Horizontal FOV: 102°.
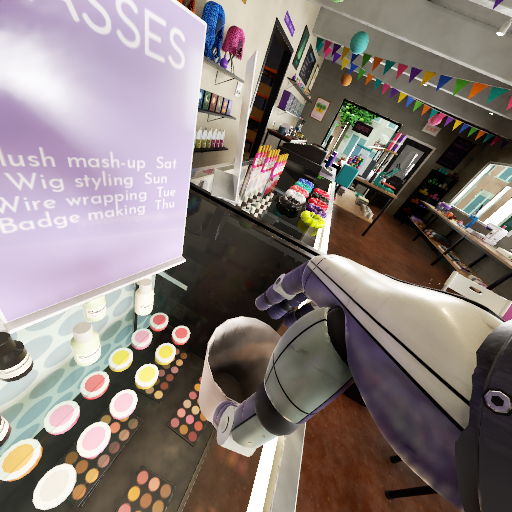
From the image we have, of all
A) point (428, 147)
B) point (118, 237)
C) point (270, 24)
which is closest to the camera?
point (118, 237)

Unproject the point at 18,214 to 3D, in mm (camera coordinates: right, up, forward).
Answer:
(-185, 32, 160)

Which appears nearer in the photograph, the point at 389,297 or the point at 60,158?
the point at 389,297

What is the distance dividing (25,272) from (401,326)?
10.85 inches

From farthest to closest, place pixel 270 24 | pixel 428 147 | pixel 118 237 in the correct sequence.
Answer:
1. pixel 428 147
2. pixel 270 24
3. pixel 118 237

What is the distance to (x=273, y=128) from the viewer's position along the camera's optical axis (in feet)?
15.66

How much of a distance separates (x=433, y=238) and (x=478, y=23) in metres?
3.50

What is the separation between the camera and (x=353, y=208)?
4.18 m

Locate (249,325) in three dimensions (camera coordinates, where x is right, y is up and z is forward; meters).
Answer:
(-0.006, -0.066, 0.196)

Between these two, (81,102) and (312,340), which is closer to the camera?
(312,340)

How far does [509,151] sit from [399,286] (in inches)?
297.88

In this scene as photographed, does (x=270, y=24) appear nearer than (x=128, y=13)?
No

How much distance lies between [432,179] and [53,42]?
826.6 cm

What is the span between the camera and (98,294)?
24.3 cm

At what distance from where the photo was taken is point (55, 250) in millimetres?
193

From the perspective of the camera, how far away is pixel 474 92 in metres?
2.77

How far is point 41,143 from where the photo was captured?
151 millimetres

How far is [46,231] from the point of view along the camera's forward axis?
180 mm

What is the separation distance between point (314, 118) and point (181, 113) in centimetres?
761.7

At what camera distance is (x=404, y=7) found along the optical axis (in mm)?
2693

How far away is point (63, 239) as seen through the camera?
19.3cm

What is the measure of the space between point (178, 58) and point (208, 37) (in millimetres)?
2162

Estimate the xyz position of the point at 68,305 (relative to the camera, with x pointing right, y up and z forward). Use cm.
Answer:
(-20.3, -5.4, 22.2)
